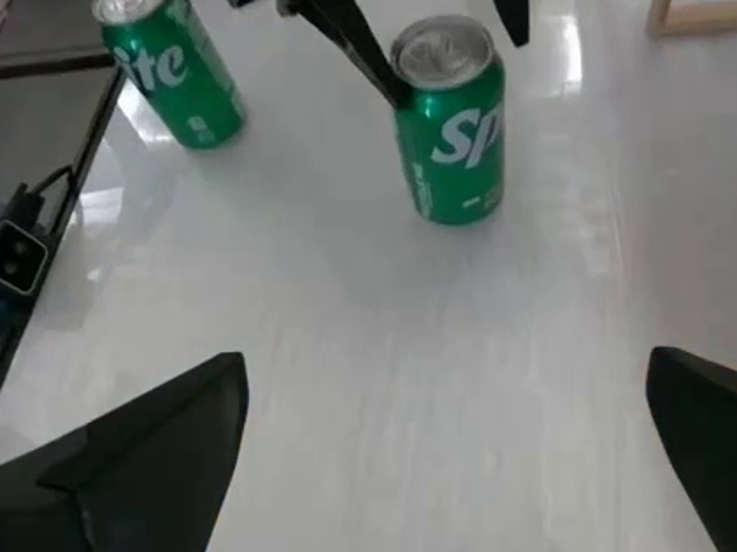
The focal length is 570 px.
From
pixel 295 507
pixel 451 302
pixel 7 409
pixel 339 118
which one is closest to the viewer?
pixel 295 507

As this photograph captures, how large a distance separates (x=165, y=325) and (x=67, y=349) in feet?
0.242

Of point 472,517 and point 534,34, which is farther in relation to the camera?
point 534,34

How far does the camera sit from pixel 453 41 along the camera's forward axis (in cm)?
29.7

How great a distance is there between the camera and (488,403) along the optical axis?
322mm

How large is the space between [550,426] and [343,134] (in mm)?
272

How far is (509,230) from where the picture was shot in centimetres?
37.5

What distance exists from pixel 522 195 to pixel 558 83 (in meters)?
0.110

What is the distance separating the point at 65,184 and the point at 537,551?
45.1 cm

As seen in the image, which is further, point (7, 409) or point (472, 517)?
point (7, 409)

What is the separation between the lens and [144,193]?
0.470m

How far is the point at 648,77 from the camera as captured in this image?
16.32 inches

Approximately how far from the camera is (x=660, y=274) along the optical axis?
33.7 cm

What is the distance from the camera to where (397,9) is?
1.705ft

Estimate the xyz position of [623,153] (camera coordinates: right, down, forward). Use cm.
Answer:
(17.7, -8.5, 38.6)

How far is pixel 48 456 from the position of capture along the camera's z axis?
6.9 cm

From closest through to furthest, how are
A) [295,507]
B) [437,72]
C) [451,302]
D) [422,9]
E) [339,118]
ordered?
[437,72] → [295,507] → [451,302] → [339,118] → [422,9]

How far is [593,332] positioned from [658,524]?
107mm

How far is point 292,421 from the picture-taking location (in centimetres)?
34.3

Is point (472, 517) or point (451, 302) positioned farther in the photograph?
point (451, 302)

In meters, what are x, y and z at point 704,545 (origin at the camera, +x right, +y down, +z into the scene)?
(0.162, 0.130, 0.263)

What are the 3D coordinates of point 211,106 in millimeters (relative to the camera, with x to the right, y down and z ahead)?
(-117, -128, 435)

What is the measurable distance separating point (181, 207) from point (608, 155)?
0.320 meters
